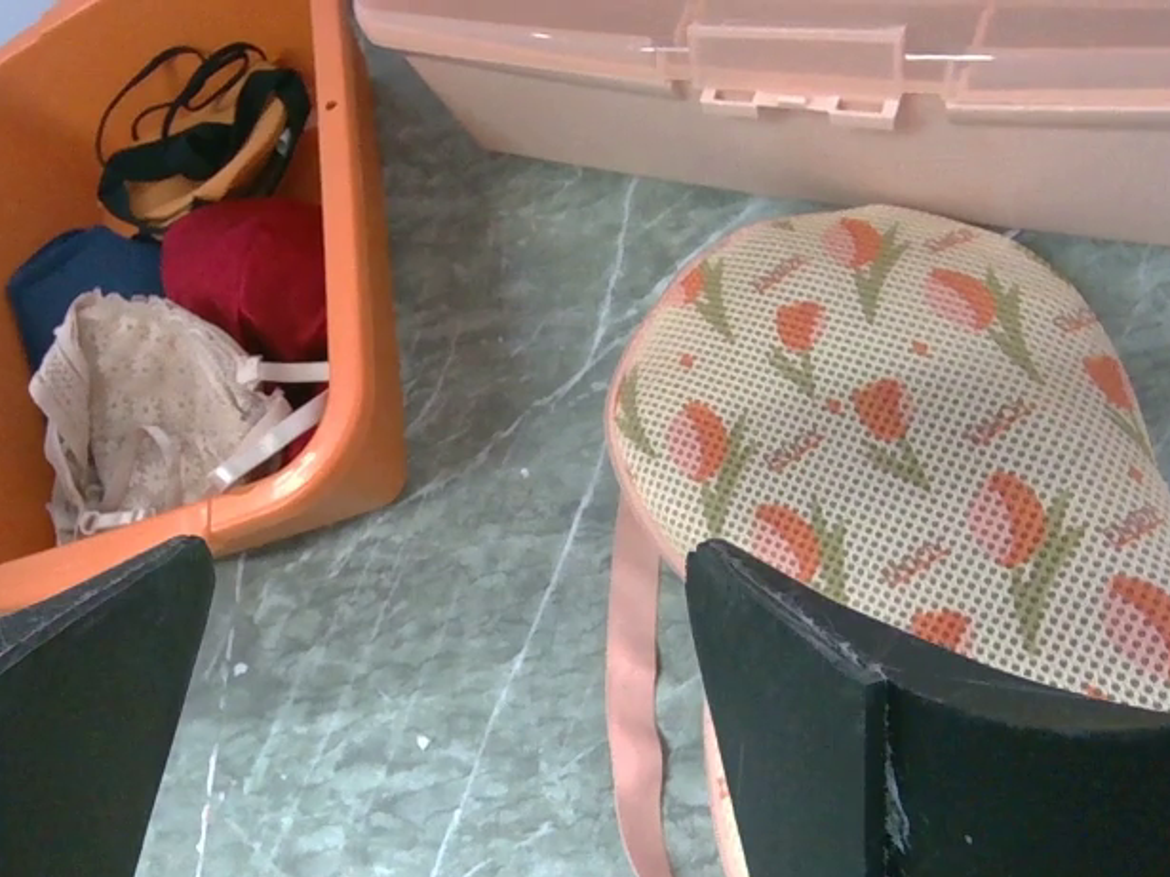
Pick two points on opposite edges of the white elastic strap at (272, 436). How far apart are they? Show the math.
Physical size ≈ 5.5 cm
Opposite edges: (211, 480), (326, 398)
Apparent size = √((326 - 211)² + (480 - 398)²) = 141 px
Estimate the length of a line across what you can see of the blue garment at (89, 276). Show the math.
Physical size ≈ 9.6 cm
Opposite edges: (16, 321), (148, 241)
Apparent size = √((148 - 16)² + (321 - 241)²) = 154 px
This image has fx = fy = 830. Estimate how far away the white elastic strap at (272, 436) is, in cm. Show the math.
Depth = focal length · physical size / apparent size = 830 · 5.5 / 141 = 32.4 cm
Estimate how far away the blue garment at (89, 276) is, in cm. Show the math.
Depth = focal length · physical size / apparent size = 830 · 9.6 / 154 = 51.7 cm
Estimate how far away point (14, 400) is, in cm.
48.1
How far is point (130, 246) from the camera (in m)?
0.483
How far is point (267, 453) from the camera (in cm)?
31.9
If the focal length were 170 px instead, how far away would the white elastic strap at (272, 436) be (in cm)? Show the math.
Depth = focal length · physical size / apparent size = 170 · 5.5 / 141 = 6.6 cm
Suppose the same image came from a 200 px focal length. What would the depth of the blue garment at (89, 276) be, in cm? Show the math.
Depth = focal length · physical size / apparent size = 200 · 9.6 / 154 = 12.5 cm
